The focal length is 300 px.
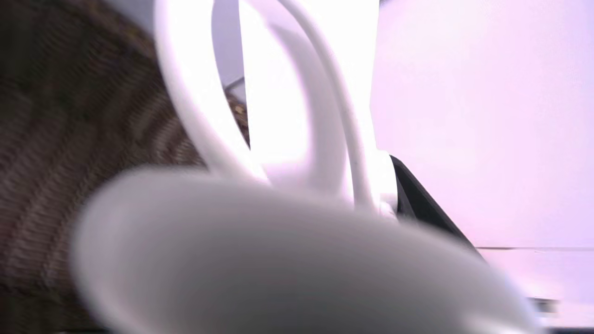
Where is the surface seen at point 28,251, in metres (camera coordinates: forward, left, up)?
(0.195, 0.176, -0.054)

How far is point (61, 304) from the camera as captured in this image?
0.195 m

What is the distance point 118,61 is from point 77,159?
88mm

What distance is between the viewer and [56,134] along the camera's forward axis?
0.215 m

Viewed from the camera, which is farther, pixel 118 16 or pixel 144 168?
pixel 144 168

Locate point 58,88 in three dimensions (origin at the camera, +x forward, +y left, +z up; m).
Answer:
(0.204, 0.164, 0.056)

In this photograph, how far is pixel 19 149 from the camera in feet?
0.654

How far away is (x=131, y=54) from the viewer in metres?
0.179

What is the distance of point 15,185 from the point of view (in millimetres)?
195

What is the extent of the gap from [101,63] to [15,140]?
0.082m

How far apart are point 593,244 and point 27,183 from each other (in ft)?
1.714

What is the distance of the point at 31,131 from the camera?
0.675ft

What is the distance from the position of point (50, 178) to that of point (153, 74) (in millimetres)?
107

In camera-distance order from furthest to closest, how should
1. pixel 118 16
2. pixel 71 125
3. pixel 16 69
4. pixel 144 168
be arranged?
pixel 144 168 > pixel 71 125 > pixel 16 69 > pixel 118 16

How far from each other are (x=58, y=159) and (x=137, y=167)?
0.054m

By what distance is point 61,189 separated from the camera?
0.212 metres

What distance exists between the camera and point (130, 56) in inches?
7.12

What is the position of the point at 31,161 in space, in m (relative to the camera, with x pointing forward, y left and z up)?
(0.203, 0.182, 0.005)

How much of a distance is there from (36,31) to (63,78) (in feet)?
0.115

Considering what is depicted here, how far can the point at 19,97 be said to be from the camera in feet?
0.664

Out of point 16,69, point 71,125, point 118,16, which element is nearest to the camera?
point 118,16

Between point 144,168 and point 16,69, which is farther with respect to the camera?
point 144,168
